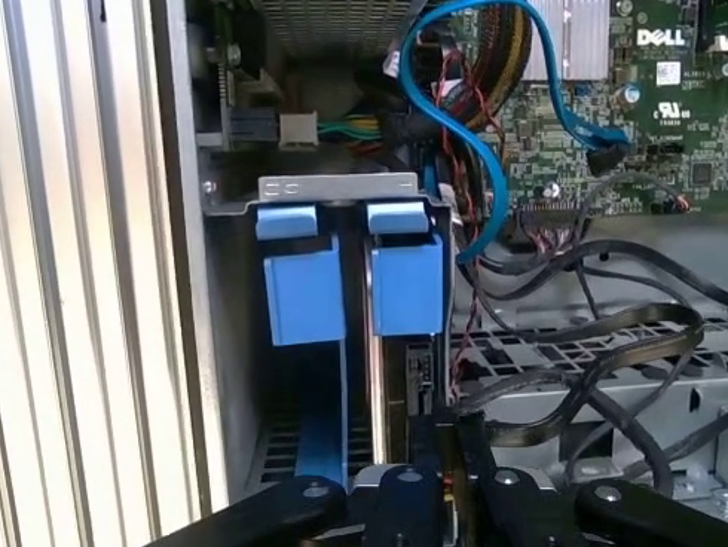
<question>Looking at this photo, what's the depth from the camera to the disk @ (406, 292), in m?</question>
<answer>Depth: 0.171 m.</answer>
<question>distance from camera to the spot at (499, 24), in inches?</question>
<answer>The depth is 8.9 in.</answer>
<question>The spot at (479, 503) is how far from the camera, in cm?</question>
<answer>Roughly 11.1 cm from the viewpoint.</answer>
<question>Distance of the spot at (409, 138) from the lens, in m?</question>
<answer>Estimated at 0.243 m.</answer>
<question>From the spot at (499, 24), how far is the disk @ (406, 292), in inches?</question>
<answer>The distance is about 4.9 in.</answer>
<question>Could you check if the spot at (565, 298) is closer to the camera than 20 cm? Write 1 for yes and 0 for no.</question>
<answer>0</answer>
